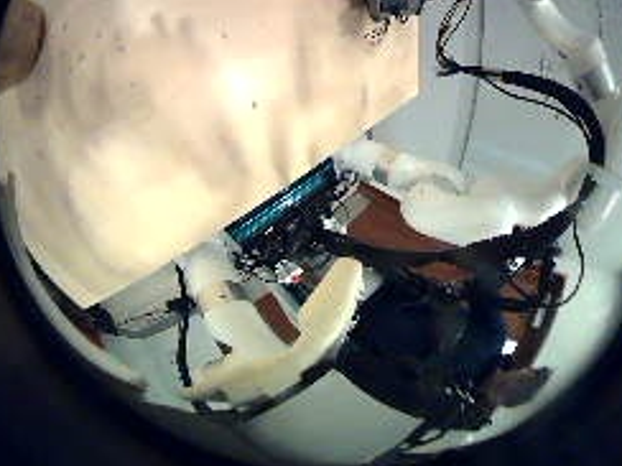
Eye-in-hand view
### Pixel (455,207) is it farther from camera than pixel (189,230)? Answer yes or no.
no

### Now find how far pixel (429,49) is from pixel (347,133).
approx. 0.857 m

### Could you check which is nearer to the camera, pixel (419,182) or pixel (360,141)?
pixel (419,182)

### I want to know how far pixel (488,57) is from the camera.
approx. 0.393 m

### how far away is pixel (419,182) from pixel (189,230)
approx. 0.447 m

